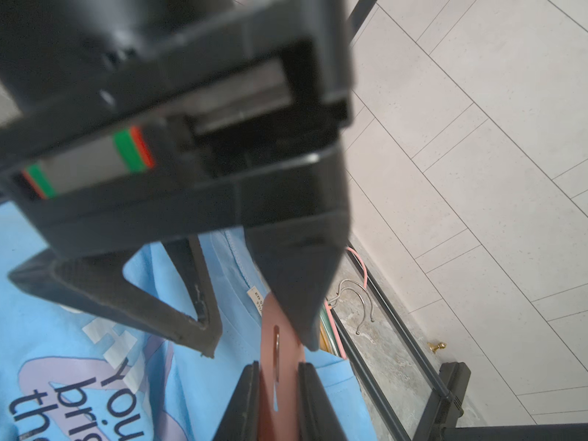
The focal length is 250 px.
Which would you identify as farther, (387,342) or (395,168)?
(395,168)

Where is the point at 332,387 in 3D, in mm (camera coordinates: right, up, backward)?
(33, -135, -210)

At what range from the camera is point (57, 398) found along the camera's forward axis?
4.69 inches

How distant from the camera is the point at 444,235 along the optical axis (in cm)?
53.0

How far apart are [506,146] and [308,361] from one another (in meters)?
0.48

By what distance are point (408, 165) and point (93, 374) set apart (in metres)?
0.58

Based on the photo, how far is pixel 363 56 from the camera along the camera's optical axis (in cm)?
56.0

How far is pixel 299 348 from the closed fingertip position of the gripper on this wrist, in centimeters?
1.2

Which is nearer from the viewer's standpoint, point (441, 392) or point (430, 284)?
point (441, 392)

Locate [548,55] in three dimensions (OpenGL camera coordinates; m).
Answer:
(0.374, 0.226, -0.407)

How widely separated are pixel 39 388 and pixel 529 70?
653mm

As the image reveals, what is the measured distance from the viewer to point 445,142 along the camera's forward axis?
1.642 feet

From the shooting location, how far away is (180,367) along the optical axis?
0.526ft

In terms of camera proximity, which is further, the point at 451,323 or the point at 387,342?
the point at 451,323

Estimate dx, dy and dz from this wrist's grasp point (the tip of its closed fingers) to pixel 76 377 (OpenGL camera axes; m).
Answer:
(-0.115, -0.025, -0.033)

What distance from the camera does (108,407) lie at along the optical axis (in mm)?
131

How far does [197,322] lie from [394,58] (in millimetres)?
592

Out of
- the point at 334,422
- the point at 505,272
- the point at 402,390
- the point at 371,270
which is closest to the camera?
the point at 334,422

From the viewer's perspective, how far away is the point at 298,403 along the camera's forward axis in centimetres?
7.5

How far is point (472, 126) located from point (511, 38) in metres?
0.12

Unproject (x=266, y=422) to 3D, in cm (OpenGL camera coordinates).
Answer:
(-0.8, -5.6, -7.0)

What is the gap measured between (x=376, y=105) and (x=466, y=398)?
2.017 feet

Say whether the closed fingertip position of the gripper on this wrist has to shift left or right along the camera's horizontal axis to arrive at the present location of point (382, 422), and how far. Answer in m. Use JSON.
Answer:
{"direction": "right", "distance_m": 0.139}

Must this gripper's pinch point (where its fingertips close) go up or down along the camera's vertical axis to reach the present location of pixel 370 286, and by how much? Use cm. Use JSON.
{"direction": "down", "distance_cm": 8.4}

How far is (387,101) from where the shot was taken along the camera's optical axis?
1.794 ft

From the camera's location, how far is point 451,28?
467 mm

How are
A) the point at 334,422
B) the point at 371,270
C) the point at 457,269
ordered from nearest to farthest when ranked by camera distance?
1. the point at 334,422
2. the point at 457,269
3. the point at 371,270
